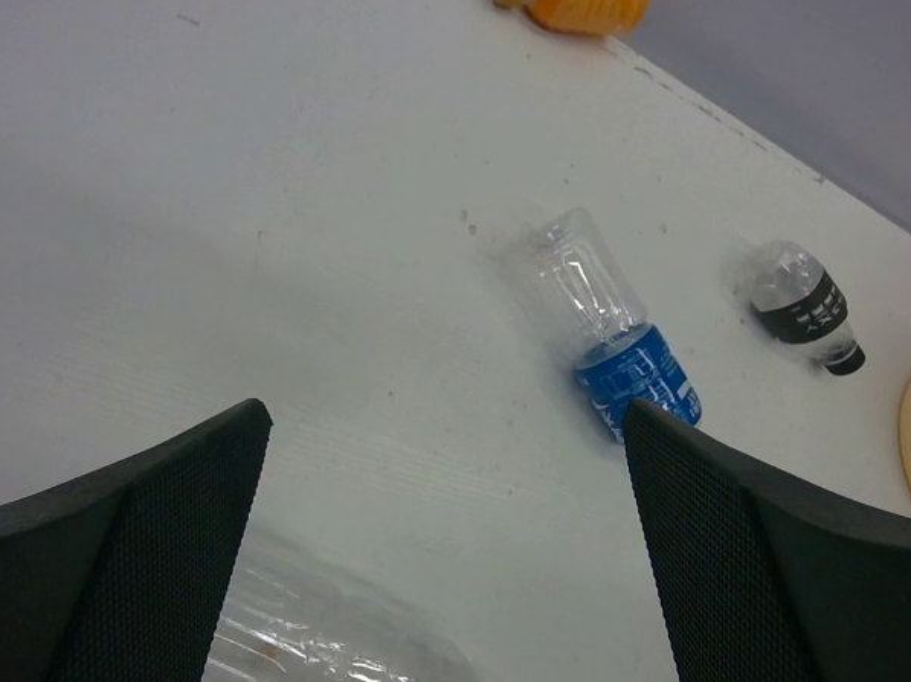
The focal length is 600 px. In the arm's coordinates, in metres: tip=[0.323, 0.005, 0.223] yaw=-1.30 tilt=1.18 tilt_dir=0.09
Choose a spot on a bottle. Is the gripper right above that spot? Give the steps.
Bottle: at (580, 2)
Spot straight below the gripper: (297, 487)
Offset right in the image ≈ 0.173 m
Offset up in the image ≈ 0.366 m
Image right, in the arm's axes = (cos(yaw), sin(yaw)) = (cos(-1.30), sin(-1.30)) = (0.267, -0.964)
Image up, in the arm's axes = (-sin(yaw), cos(yaw)) = (0.964, 0.267)
Move = offset right × image right + offset up × image up = 0.173 × (0.267, -0.964) + 0.366 × (0.964, 0.267) = (0.399, -0.069) m
Goal = tip + move = (0.323, 0.005) + (0.399, -0.069) = (0.722, -0.064) m
Length of the move = √(0.399² + (-0.069)²) = 0.405 m
Lined up (within 0.02 m)? 0.405 ≥ 0.02, so no
